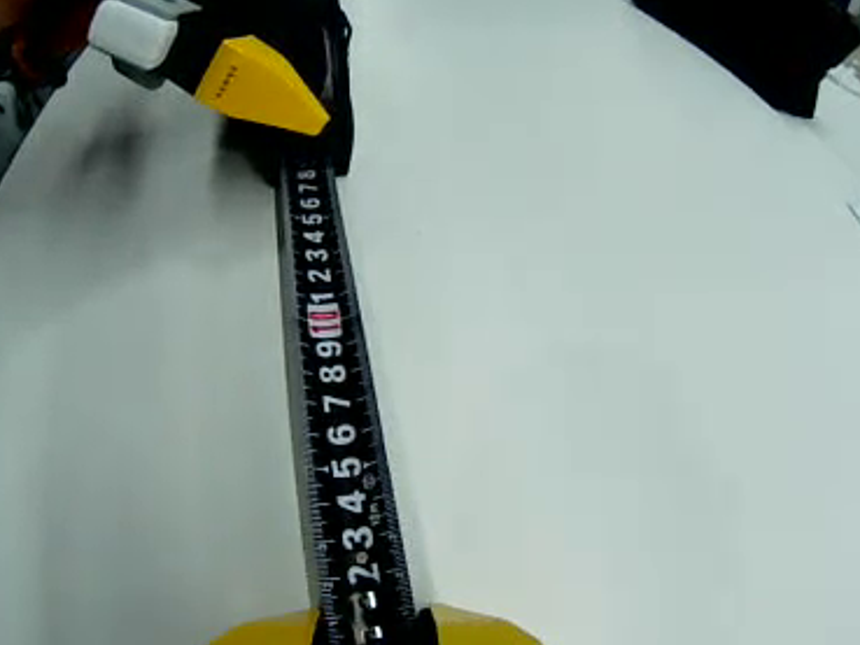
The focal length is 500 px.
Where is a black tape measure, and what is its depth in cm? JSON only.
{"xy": [353, 534], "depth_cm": 12.2}
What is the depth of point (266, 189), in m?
0.206
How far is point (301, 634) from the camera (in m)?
0.090
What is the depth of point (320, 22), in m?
0.154
